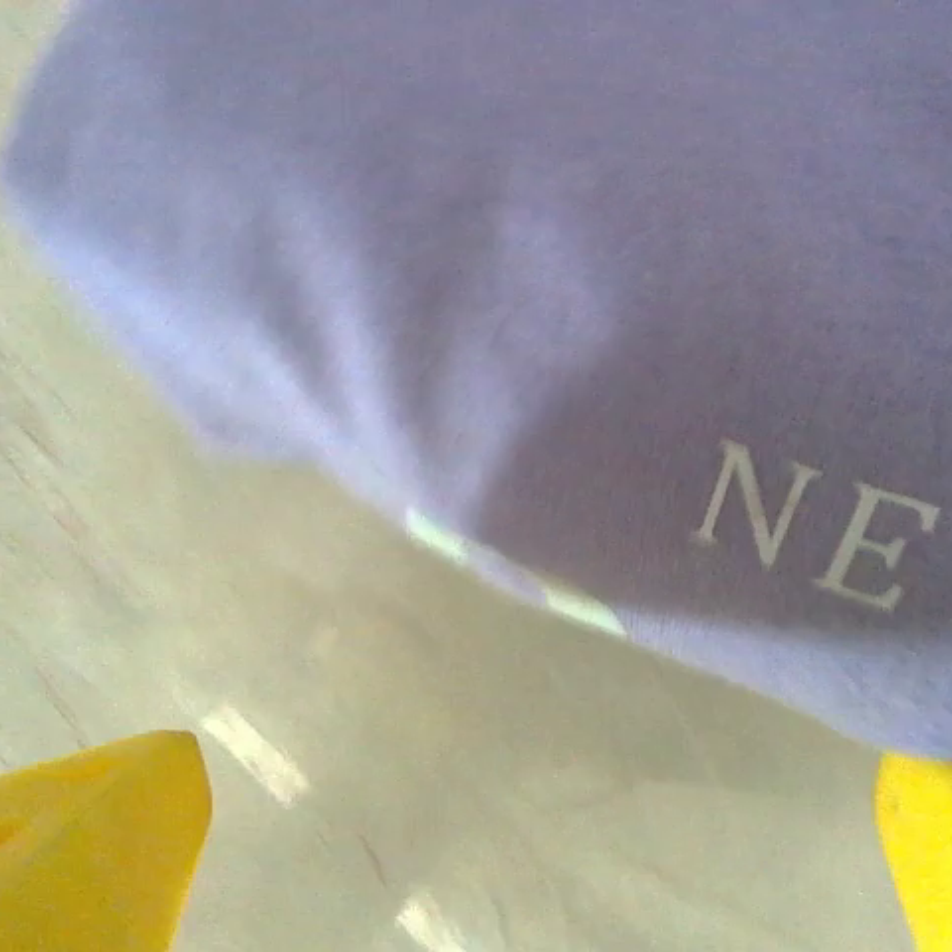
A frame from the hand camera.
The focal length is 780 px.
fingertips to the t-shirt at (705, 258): 3 inches
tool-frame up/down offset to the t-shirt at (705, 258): up: 2 inches
